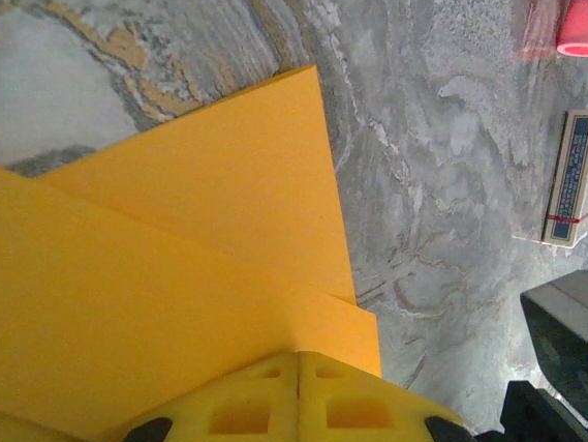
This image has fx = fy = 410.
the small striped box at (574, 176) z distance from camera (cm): 26.2
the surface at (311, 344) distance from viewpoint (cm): 9.4
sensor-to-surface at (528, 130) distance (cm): 20.6
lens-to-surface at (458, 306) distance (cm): 17.8
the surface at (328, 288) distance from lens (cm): 9.7
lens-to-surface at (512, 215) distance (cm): 21.3
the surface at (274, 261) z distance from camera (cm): 8.2
